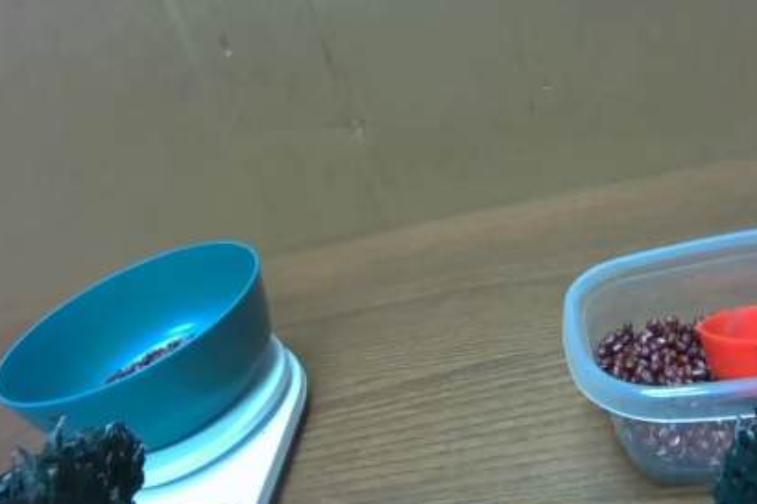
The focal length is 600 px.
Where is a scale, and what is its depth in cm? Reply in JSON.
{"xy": [211, 475], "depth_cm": 34.4}
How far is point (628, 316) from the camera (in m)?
0.338
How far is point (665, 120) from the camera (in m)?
0.569
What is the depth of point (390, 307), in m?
0.506
